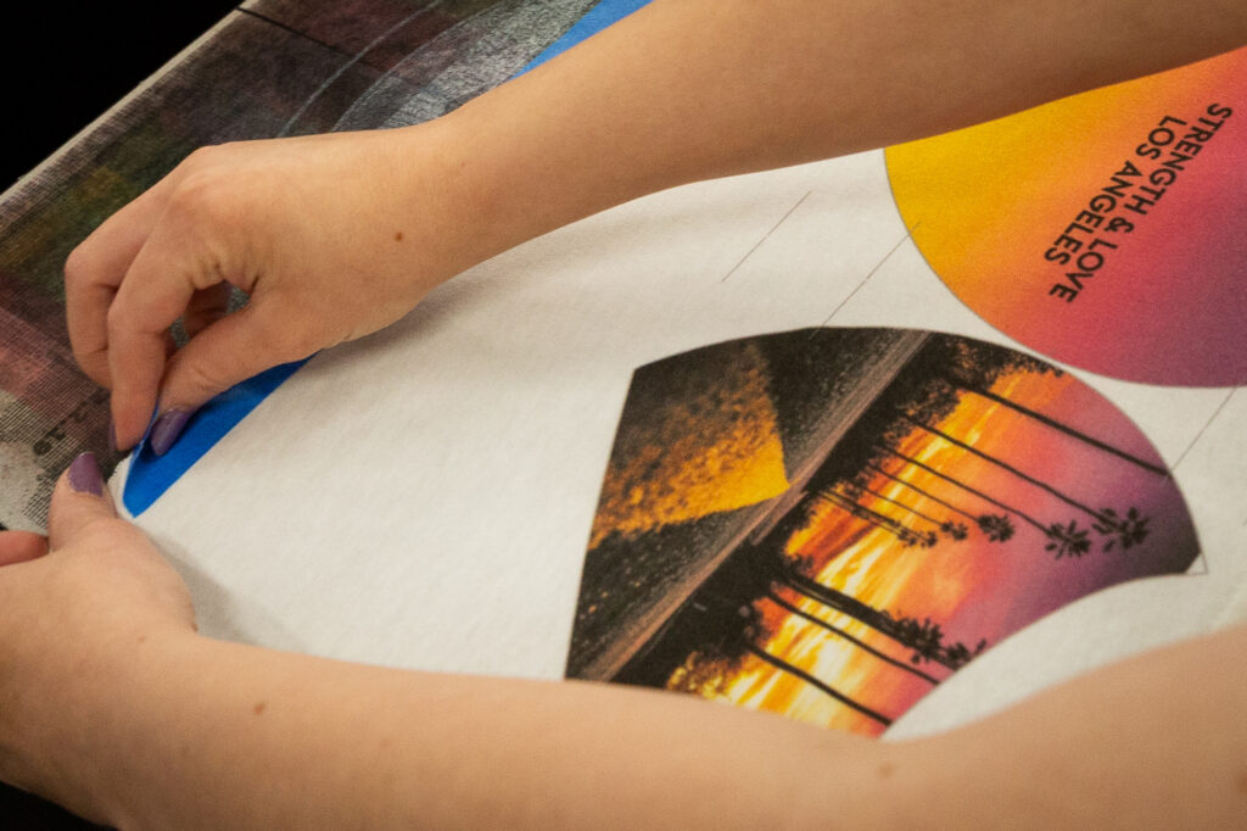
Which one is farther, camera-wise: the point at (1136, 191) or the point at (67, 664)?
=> point at (1136, 191)
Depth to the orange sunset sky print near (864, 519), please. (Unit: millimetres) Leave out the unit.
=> 471
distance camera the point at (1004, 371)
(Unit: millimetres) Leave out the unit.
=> 496
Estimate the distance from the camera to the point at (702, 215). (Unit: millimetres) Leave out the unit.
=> 552
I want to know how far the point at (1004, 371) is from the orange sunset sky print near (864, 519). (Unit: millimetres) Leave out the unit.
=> 75
